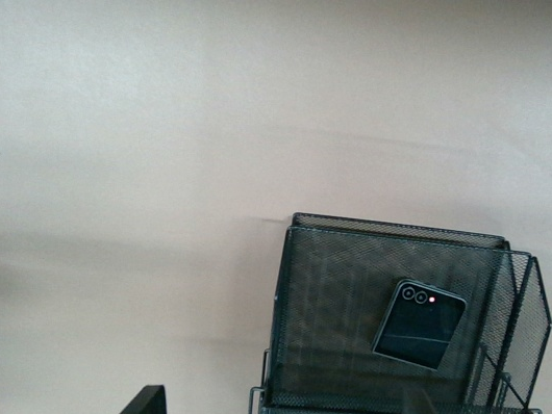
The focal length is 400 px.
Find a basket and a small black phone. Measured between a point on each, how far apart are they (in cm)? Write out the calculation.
Basket: at (324, 312), depth ~ 47.9 cm
Small black phone: at (417, 322), depth ~ 40.7 cm
Difference across the image ~ 9.2 cm
Depth difference = 47.9 - 40.7 = 7.2 cm
Total distance = sqrt(difference across the image**2 + depth difference**2) = sqrt(9.2**2 + 7.2**2) = 11.7 cm
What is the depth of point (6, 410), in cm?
51.6
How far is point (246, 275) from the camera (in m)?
0.468
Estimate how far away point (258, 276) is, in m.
0.468
